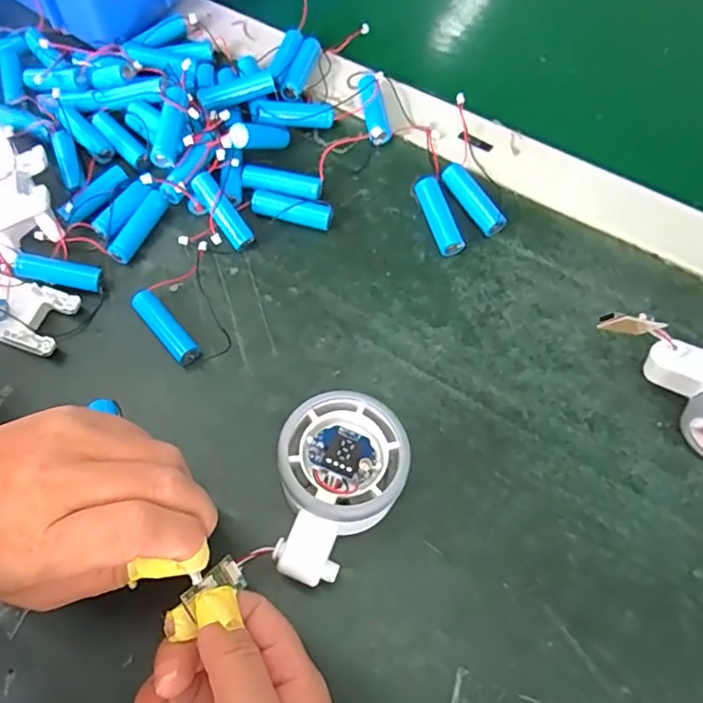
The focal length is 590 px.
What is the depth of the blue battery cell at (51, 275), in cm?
35.1
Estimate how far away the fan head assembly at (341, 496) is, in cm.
27.9
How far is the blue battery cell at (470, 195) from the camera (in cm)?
36.1
